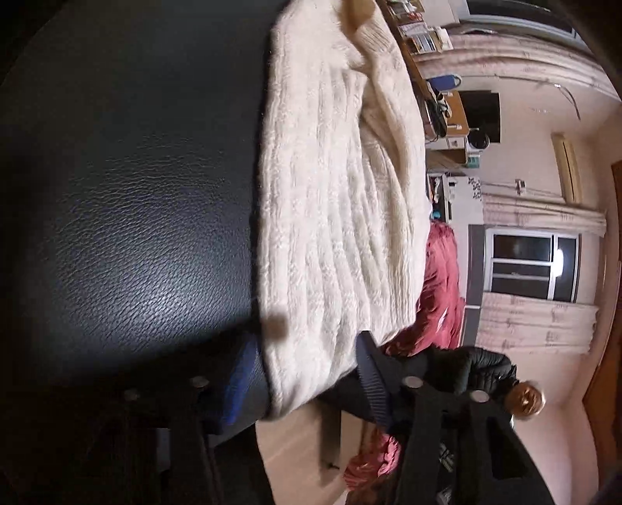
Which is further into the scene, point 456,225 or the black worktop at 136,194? Point 456,225
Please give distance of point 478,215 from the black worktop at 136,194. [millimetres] Roughly 2978 millimetres
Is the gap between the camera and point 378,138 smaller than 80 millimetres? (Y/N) N
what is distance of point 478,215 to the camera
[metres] Roughly 2.155 metres
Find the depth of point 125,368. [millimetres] Roughly 60 millimetres
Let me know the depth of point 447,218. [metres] Roughly 2.270 metres
